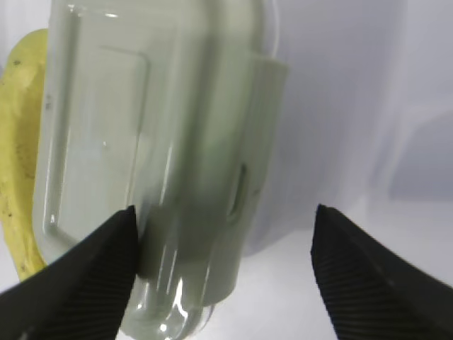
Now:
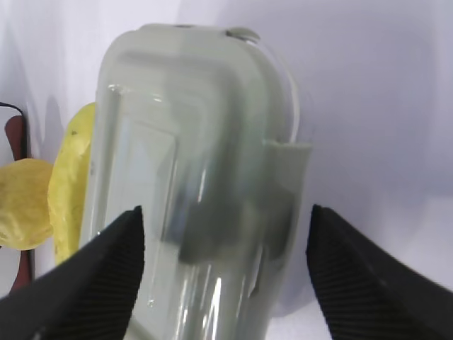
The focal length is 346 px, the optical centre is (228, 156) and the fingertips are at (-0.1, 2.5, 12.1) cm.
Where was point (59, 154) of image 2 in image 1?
[1, 86]
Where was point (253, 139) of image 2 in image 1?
[235, 50]
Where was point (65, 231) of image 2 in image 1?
[9, 171]
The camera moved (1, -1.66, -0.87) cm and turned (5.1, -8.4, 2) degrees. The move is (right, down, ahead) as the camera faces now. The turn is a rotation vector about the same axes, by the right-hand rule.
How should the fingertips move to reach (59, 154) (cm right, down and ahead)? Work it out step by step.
Match in image 1: (1, 86)
Lens distortion: small
Corrected for the turn = (1, 86) rotated by (-5.1, 8.4, -2) degrees = (68, 128)
Shift in y = 128 - 154 = -26 px
Pixels from centre = 128 - 156 = -28 px
Depth = (focal length * move down - pixels from centre * move ahead) / shift = (346 * (-1.66) - (-28) * (-0.87)) / (-26) = (-574.36 - 24.36) / (-26) = -598.72 / (-26) = 23.0 cm
Right of the camera = (x - centre x) * depth / focal length = (59 - 228) * 23.0 / 346 = -11.2 cm
Down from the camera = (y - centre y) * depth / focal length = (154 - 156) * 23.0 / 346 = -0.1 cm
From the fingertips = (right, down, depth) - fingertips = (-11.2, -0.1, 23.0) - (-0.1, 2.5, 12.1) = (-11.1, -2.6, 10.9) cm
Between the fingers? no
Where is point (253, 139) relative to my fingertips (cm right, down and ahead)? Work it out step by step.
Match in image 1: (235, 50)
Lens distortion: small
Corrected for the turn = (235, 50) rotated by (-5.1, 8.4, -2) degrees = (282, 81)
Shift in y = 81 - 139 = -58 px
Pixels from centre = 81 - 156 = -75 px
Depth = (focal length * move down - pixels from centre * move ahead) / shift = (346 * (-1.66) - (-75) * (-0.87)) / (-58) = (-574.36 - 65.25) / (-58) = -639.61 / (-58) = 11.0 cm
Right of the camera = (x - centre x) * depth / focal length = (253 - 228) * 11.0 / 346 = 0.8 cm
Down from the camera = (y - centre y) * depth / focal length = (139 - 156) * 11.0 / 346 = -0.5 cm
From the fingertips = (right, down, depth) - fingertips = (0.8, -0.5, 11.0) - (-0.1, 2.5, 12.1) = (0.9, -3.0, -1.1) cm
Between the fingers? no
